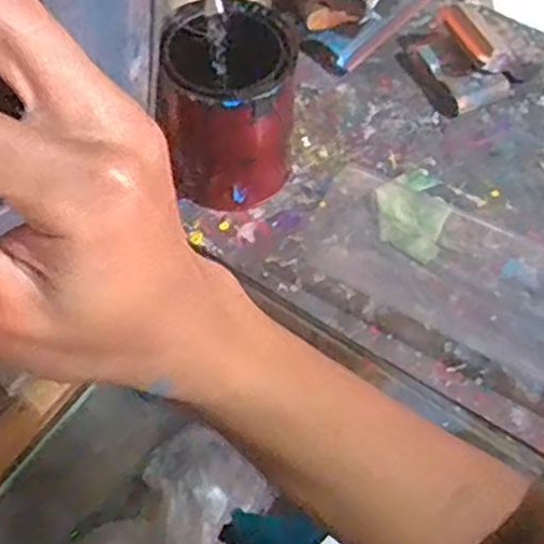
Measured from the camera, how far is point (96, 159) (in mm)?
175

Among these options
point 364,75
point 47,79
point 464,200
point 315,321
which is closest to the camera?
point 47,79

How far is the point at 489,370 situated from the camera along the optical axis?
0.532 m

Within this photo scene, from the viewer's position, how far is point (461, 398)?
52.8 centimetres

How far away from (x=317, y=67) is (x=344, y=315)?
27.2cm

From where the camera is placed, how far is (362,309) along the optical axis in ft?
1.833

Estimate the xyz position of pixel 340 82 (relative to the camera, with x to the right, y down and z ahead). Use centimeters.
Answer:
(6.8, -18.7, 68.4)

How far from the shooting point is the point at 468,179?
0.638 metres

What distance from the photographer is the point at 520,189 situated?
2.044 ft

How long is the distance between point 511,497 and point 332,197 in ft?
1.116

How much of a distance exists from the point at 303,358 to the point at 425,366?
28.0 cm

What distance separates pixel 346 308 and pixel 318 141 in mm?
178

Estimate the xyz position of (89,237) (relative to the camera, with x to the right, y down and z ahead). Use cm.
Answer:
(-4.6, -0.9, 17.9)

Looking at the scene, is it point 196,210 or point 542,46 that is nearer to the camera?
point 196,210

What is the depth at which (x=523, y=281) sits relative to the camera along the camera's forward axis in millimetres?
575

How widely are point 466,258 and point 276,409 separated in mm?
359

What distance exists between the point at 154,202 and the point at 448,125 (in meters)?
0.526

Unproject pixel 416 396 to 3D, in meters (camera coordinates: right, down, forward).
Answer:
(0.113, 0.097, 0.538)

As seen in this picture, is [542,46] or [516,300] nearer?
[516,300]

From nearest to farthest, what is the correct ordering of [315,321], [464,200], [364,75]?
[315,321] → [464,200] → [364,75]

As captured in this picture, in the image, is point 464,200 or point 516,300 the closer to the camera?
point 516,300

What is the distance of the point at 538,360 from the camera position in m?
0.533

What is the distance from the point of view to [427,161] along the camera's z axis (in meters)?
0.646
